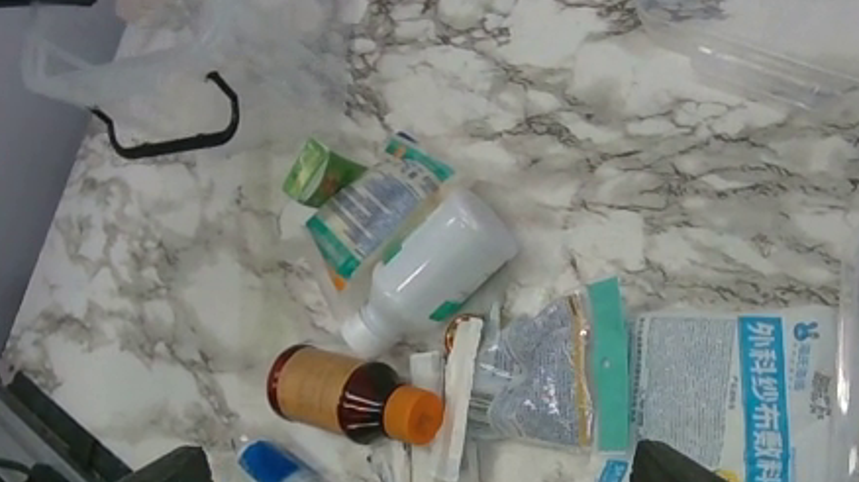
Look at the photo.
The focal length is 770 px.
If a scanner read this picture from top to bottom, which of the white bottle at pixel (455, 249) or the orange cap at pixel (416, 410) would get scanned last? The orange cap
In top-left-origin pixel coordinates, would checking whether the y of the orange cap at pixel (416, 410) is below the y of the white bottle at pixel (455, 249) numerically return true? No
